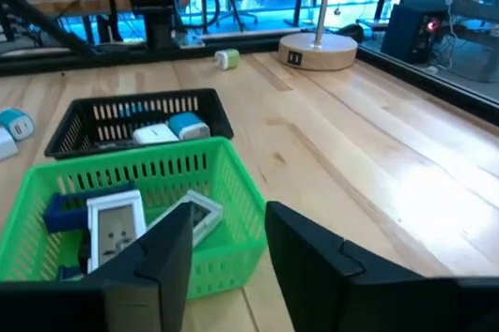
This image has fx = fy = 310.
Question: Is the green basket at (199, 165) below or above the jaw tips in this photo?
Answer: above

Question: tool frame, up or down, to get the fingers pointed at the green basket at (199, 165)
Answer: down

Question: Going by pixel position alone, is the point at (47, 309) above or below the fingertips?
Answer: below

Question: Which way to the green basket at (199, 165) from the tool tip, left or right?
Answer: left

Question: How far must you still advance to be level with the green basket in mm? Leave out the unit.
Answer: 141

